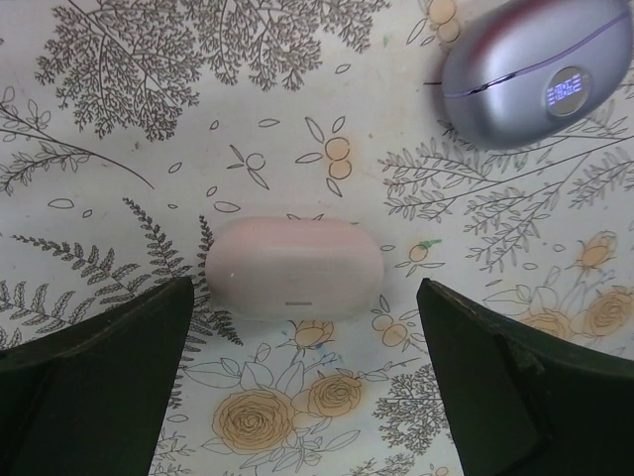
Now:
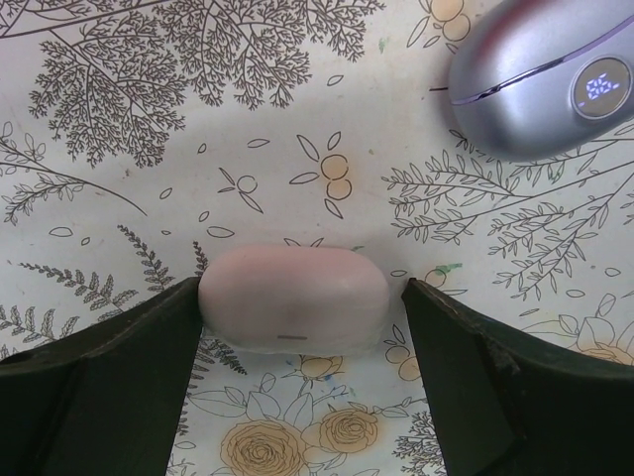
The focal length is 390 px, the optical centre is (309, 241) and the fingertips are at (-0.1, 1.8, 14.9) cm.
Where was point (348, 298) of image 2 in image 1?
[349, 273]
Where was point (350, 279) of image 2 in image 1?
[350, 254]
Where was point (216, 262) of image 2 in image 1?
[222, 235]
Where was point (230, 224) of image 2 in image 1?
[237, 199]
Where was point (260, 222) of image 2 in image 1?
[265, 198]
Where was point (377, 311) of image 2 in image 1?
[373, 285]
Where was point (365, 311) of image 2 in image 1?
[363, 285]
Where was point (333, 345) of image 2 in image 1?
[332, 317]
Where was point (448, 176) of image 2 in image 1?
[434, 161]
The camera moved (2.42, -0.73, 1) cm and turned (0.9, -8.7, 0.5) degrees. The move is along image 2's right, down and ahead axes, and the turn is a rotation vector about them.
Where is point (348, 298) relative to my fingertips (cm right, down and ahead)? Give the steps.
Match in image 1: (349, 273)
Lens distortion: small
Without the rotation = (349, 273) rotated by (-0.9, 8.7, -0.5) degrees = (411, 280)
Shift in x = 411 - 348 = 63 px
Pixels from centre = 411 - 309 = 102 px
Depth = (focal length * move right - pixels from centre * move ahead) / shift = (390 * 2.42 - 102 * 1) / 63 = (943.8 - 102) / 63 = 841.8 / 63 = 13.4 cm
Right of the camera = (x - centre x) * depth / focal length = (348 - 309) * 13.4 / 390 = 1.3 cm
Down from the camera = (y - centre y) * depth / focal length = (298 - 241) * 13.4 / 390 = 2.0 cm
Offset = (right, down, depth) - fingertips = (1.3, 2.0, 13.4) - (-0.1, 1.8, 14.9) = (1.4, 0.2, -1.5) cm
Between the fingers? maybe
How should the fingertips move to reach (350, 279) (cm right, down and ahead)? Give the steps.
Match in image 1: (350, 254)
Lens distortion: small
Without the rotation = (350, 254) rotated by (-0.9, 8.7, -0.5) degrees = (412, 260)
Shift in x = 412 - 350 = 62 px
Pixels from centre = 412 - 309 = 103 px
Depth = (focal length * move right - pixels from centre * move ahead) / shift = (390 * 2.42 - 103 * 1) / 62 = (943.8 - 103) / 62 = 840.8 / 62 = 13.6 cm
Right of the camera = (x - centre x) * depth / focal length = (350 - 309) * 13.6 / 390 = 1.4 cm
Down from the camera = (y - centre y) * depth / focal length = (279 - 241) * 13.6 / 390 = 1.3 cm
Offset = (right, down, depth) - fingertips = (1.4, 1.3, 13.6) - (-0.1, 1.8, 14.9) = (1.5, -0.5, -1.3) cm
Between the fingers? maybe
